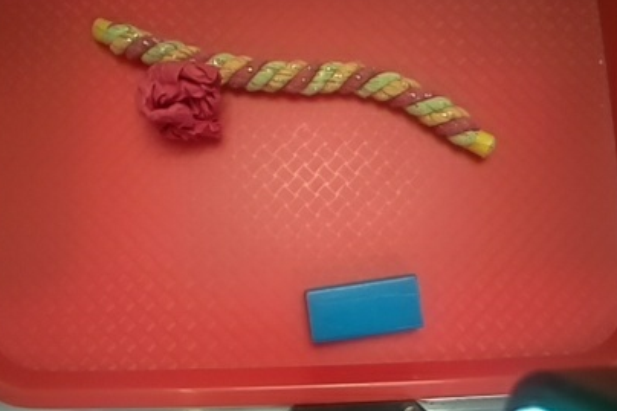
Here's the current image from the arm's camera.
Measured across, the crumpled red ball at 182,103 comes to 4 cm.
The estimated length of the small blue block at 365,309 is 6 cm.
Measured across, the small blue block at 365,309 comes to 3 cm.
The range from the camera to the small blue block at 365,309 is 28 cm.
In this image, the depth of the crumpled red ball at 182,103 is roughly 26 cm.
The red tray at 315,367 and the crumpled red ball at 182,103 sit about 16 cm from each other.
